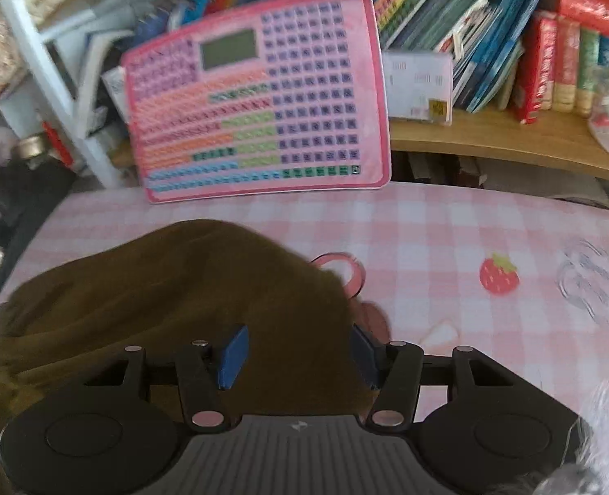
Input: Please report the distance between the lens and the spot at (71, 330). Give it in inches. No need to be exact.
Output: That's 9 inches.
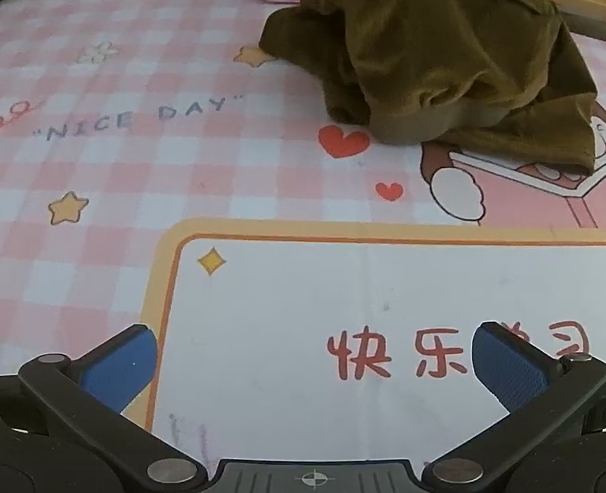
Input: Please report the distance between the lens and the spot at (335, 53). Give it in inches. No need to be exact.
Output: That's 13 inches.
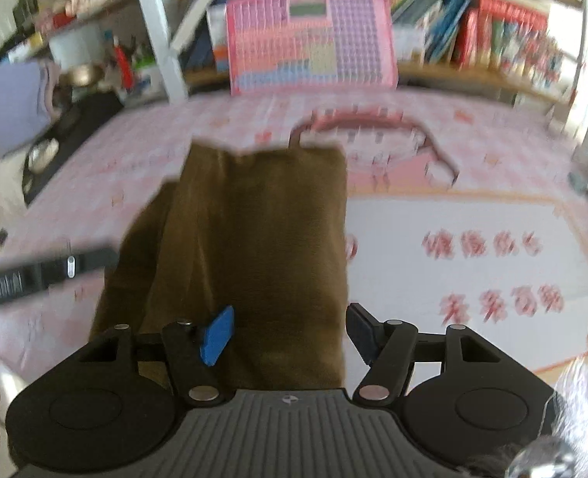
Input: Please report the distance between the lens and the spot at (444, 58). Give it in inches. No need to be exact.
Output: That's 19 inches.
